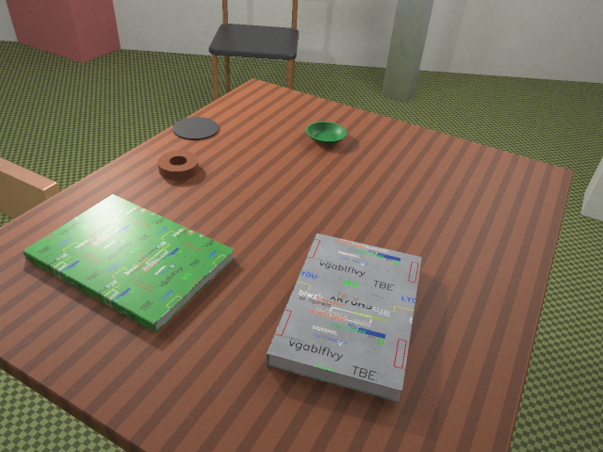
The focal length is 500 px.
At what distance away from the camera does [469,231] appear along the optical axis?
83.1cm

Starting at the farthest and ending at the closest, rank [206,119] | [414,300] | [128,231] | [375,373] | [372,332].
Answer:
[206,119] → [128,231] → [414,300] → [372,332] → [375,373]

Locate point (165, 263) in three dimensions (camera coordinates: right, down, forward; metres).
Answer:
(-0.191, 0.052, 0.707)

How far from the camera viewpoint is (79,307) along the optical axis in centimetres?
65.7

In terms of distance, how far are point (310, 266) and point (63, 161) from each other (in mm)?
2142

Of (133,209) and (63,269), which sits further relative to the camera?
(133,209)

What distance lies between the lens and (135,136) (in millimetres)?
2690

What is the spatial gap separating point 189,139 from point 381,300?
0.546 metres

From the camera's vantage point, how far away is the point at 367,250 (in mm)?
742

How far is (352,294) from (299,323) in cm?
8.9

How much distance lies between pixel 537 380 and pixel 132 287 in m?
1.443

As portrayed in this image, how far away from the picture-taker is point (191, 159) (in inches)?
36.05

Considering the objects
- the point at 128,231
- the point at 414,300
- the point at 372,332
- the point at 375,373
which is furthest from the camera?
the point at 128,231

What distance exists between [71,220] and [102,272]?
0.439 ft

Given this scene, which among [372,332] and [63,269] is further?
[63,269]

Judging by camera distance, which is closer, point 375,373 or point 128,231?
point 375,373

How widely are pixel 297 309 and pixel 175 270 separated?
182 millimetres

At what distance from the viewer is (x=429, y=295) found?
712 millimetres

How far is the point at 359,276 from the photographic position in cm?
70.0

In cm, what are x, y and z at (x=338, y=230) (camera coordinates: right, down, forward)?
(6.0, 0.7, 81.3)

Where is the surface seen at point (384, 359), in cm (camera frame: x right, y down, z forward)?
(9.8, 15.7, 59.4)

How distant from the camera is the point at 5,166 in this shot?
1.946 meters

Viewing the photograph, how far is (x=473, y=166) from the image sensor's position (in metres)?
0.993
